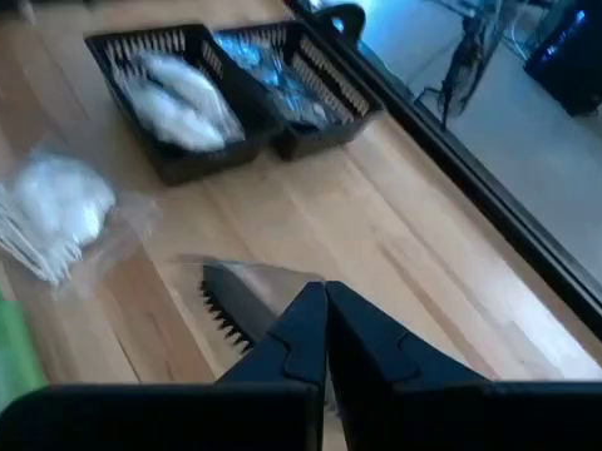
Tell me how far into the scene the point at (314, 271) sits, measured from the camera. [centimeters] Digits only.
33.7

Tell me how far into the scene the point at (334, 312) sits, measured from the camera. [centimeters] Digits only.
8.6

Tell me how far into the scene the point at (523, 291) sits, measured from the camera. [centimeters] Digits only.
39.2

Tell me how far into the scene the point at (105, 338) sits, measured from the camera. [centimeters] Digits only.
26.3

Tell me how far into the scene the point at (469, 119) sits, measured from the camera. [centimeters] Digits only.
210.4

Tell me how far into the scene the point at (413, 256) sits, measured from the camera. [centimeters] Digits only.
37.7

Determine whether the point at (181, 313) is located at a distance greater than 13 cm from the camera.
Yes

